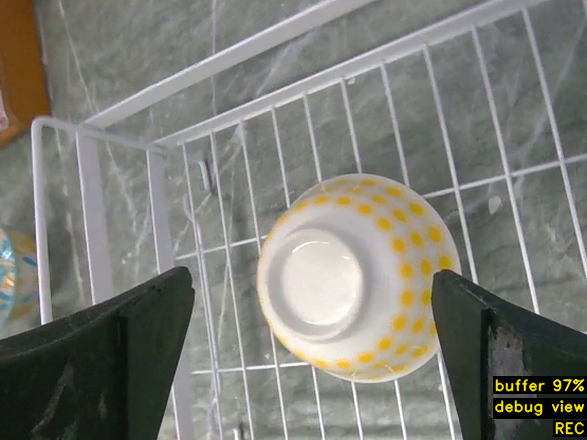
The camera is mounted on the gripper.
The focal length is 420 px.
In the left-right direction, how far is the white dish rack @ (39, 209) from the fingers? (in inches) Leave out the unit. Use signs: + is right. -6.2
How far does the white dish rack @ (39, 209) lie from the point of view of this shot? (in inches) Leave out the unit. 9.0
